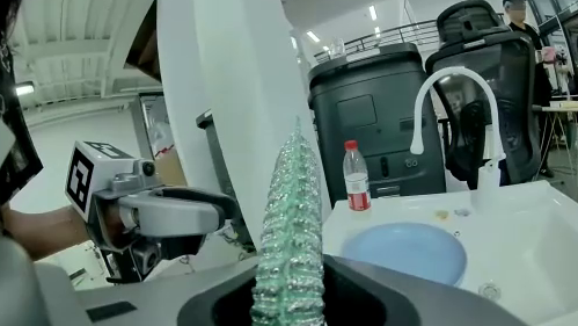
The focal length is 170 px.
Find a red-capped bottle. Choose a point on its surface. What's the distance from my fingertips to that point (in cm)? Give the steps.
Where the fingertips would meet: pixel (289, 251), depth ~ 10.7 cm
Red-capped bottle: pixel (357, 174), depth ~ 45.0 cm
Forward = object depth - fingertip depth = 45.0 - 10.7 = 34.3 cm
Right of the fingertips ~ 15.9 cm
Down from the fingertips ~ -3.8 cm
Total distance = sqrt(forward**2 + right**2 + down**2) = sqrt(34.3**2 + 15.9**2 + (-3.8)**2) = 38.0 cm
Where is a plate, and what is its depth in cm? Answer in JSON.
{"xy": [404, 253], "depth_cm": 33.4}
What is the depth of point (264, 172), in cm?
45.7
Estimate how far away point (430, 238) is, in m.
0.331
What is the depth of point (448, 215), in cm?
37.4
